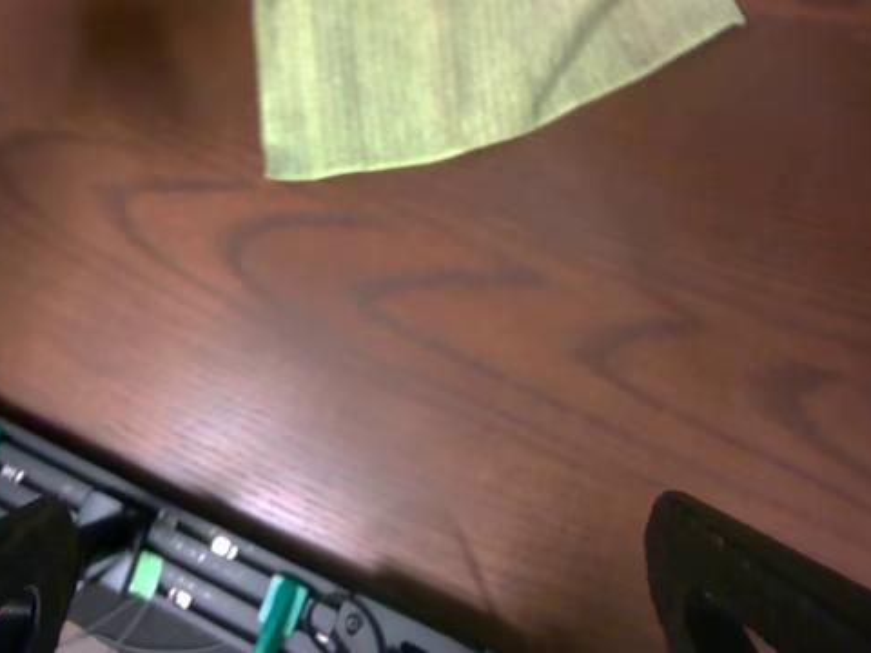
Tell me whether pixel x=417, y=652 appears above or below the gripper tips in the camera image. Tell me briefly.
In the camera image, pixel x=417, y=652 is below the gripper tips.
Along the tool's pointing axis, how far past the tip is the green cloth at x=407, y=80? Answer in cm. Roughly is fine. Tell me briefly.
About 33 centimetres, forward only.
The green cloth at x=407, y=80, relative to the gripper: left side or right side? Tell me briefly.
It's right for the green cloth at x=407, y=80.
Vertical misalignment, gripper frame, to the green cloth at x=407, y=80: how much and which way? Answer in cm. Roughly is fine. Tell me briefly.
A correction of 6 centimetres up.
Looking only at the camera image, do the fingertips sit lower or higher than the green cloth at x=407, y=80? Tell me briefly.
In the camera image, the fingertips appear lower than the green cloth at x=407, y=80.
